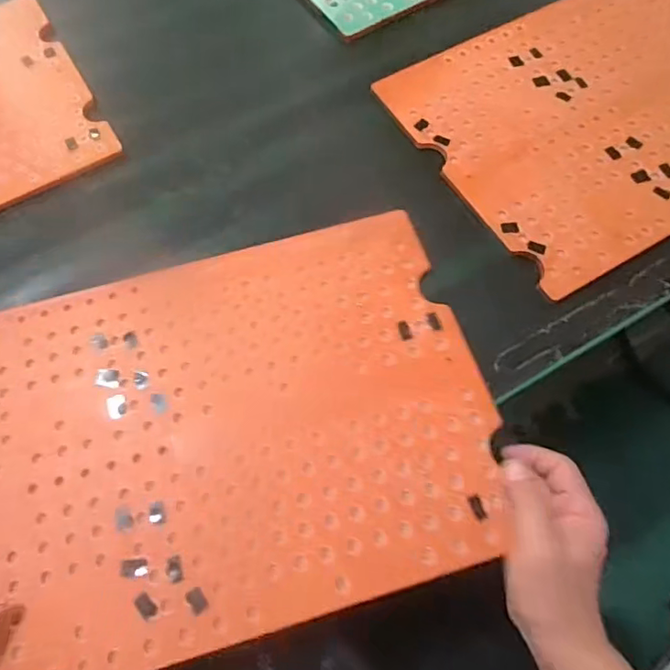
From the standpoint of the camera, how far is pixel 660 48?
1.873 ft

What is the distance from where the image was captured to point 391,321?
45.0 centimetres

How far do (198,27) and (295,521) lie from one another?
499 millimetres

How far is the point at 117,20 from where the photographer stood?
541 millimetres

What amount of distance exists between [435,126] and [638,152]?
18.7 centimetres

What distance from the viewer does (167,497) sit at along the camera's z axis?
39.0 cm

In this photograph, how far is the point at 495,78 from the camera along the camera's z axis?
21.41 inches

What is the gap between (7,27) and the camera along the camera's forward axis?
1.783 ft

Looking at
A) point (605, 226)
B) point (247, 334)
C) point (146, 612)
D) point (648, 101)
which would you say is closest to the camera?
point (146, 612)

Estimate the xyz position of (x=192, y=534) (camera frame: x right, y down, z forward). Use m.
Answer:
(-0.101, 0.136, 0.384)

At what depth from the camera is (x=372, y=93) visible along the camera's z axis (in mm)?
532

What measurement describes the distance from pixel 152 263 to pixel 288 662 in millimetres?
334

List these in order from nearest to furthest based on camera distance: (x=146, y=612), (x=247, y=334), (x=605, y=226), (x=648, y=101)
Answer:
(x=146, y=612) → (x=247, y=334) → (x=605, y=226) → (x=648, y=101)

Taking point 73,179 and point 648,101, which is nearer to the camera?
point 73,179

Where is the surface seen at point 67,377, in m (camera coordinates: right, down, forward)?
(-0.213, 0.032, 0.415)

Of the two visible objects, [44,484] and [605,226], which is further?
[605,226]

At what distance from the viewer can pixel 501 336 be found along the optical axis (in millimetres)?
461

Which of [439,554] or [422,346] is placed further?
[422,346]

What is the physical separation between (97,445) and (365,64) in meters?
0.448

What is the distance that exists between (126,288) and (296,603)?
272 millimetres

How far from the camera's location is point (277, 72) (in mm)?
534

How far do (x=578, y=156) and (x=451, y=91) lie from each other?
13.6 cm

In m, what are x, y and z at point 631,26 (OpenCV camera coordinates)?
(0.315, -0.334, 0.579)
